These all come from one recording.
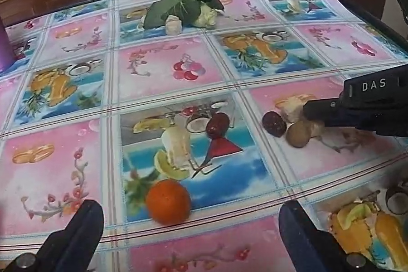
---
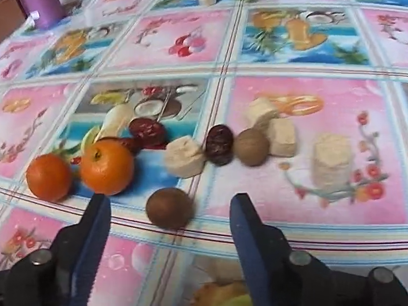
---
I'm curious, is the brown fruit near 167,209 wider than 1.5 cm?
Yes.

